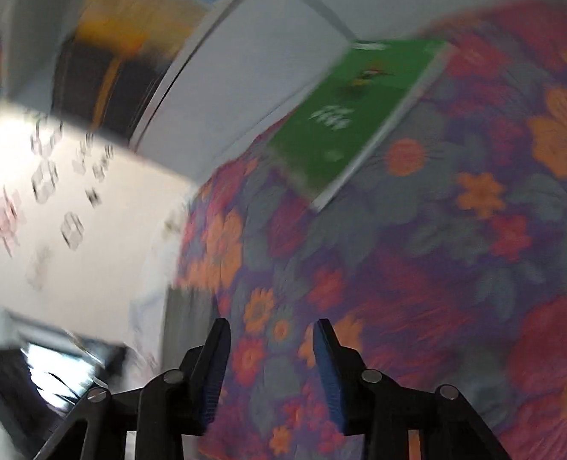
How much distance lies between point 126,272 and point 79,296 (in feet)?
1.128

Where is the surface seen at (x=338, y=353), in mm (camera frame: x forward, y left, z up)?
(87, -21, -45)

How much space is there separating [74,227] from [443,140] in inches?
68.60

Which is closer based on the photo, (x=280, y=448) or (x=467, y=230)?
(x=467, y=230)

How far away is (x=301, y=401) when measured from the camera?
0.166m

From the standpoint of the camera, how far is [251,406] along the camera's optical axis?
0.648ft

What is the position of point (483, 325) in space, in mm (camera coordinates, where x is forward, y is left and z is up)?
(104, -107, -46)

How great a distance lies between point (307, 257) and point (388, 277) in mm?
79

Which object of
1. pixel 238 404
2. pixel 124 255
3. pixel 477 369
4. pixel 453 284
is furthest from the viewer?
pixel 124 255

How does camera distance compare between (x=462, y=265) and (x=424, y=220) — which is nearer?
(x=462, y=265)

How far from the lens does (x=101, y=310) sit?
1.223m

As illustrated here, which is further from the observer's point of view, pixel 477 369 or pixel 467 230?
pixel 467 230

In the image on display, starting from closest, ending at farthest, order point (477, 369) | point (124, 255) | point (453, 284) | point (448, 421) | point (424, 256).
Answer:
point (448, 421) → point (477, 369) → point (453, 284) → point (424, 256) → point (124, 255)

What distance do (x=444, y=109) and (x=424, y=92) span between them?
32 millimetres

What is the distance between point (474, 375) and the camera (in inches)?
3.72

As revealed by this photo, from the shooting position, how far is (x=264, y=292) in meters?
0.246

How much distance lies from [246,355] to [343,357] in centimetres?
17.1

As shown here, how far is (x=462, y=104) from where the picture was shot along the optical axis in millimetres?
154

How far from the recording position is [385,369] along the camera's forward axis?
135mm

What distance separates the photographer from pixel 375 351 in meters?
0.145

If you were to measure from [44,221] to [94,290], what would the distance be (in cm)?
54.7

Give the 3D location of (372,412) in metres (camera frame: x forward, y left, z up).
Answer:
(0.057, -0.026, -0.049)

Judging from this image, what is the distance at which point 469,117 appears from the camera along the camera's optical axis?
0.147 metres
